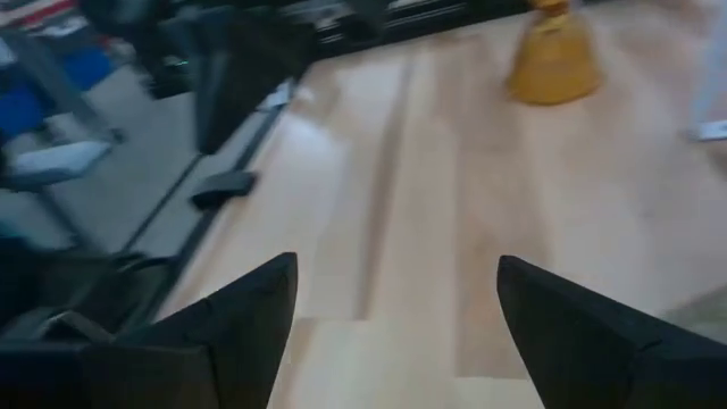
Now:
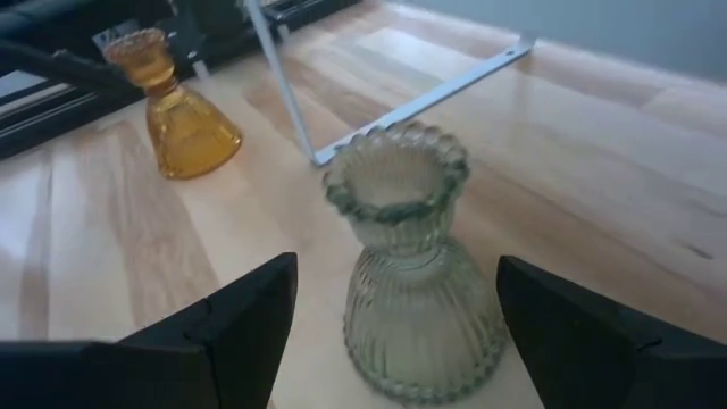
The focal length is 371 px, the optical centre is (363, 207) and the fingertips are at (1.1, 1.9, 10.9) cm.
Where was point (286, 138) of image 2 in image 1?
[658, 96]
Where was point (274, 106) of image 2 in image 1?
[652, 57]
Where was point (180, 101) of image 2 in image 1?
[562, 25]
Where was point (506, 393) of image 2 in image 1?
out of view
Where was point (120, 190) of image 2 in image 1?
[466, 94]
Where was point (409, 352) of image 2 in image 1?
out of view
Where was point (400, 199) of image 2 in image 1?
out of view
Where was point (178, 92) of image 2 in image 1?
[567, 16]
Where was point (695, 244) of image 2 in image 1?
out of view
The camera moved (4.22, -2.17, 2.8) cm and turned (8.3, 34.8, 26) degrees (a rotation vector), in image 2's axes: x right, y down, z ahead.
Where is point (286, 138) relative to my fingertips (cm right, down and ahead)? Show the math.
Match in image 1: (658, 96)
Lens distortion: small
Without the rotation = (658, 96) rotated by (-8.3, -34.8, -26) degrees = (341, 120)
Parallax in x = 341 - 286 = 55 px
Pixels from centre = 341 - 363 = -22 px
Depth = (focal length * move right - pixels from centre * move ahead) / parallax = (371 * 4.22 - (-22) * 2.8) / 55 = (1565.62 - (-61.6)) / 55 = 1627.22 / 55 = 29.6 cm
Right of the camera = (x - centre x) * depth / focal length = (286 - 363) * 29.6 / 371 = -6.1 cm
Down from the camera = (y - centre y) * depth / focal length = (138 - 207) * 29.6 / 371 = -5.5 cm
From the fingertips = (right, down, depth) - fingertips = (-6.1, -5.5, 29.6) - (1.1, 1.9, 10.9) = (-7.2, -7.4, 18.7) cm
Would the fingertips close on that exact spot? no
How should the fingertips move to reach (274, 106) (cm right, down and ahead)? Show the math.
Match in image 1: (652, 57)
Lens distortion: small
Without the rotation = (652, 57) rotated by (-8.3, -34.8, -26) degrees = (324, 94)
Parallax in x = 324 - 274 = 50 px
Pixels from centre = 324 - 363 = -39 px
Depth = (focal length * move right - pixels from centre * move ahead) / parallax = (371 * 4.22 - (-39) * 2.8) / 50 = (1565.62 - (-109.2)) / 50 = 1674.82 / 50 = 33.5 cm
Right of the camera = (x - centre x) * depth / focal length = (274 - 363) * 33.5 / 371 = -8.0 cm
Down from the camera = (y - centre y) * depth / focal length = (106 - 207) * 33.5 / 371 = -9.1 cm
From the fingertips = (right, down, depth) - fingertips = (-8.0, -9.1, 33.5) - (1.1, 1.9, 10.9) = (-9.1, -11.0, 22.6) cm
Would the fingertips close on that exact spot? no
